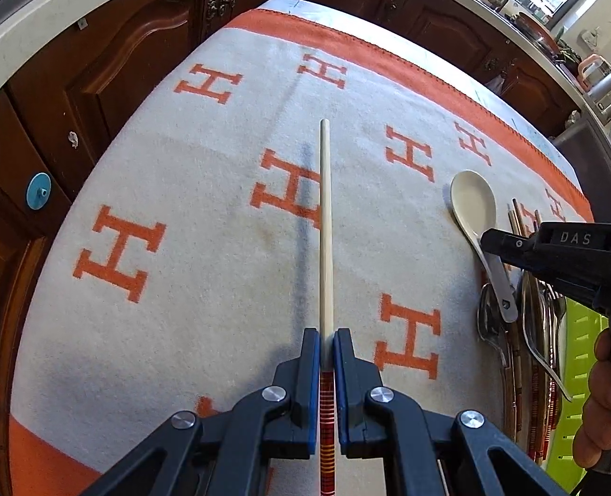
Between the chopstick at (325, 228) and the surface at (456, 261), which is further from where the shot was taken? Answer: surface at (456, 261)
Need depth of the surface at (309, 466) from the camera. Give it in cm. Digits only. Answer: 11.6
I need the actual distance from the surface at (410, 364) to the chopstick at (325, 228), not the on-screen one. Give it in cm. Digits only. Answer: 9.2
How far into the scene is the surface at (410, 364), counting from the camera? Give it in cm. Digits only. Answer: 15.0
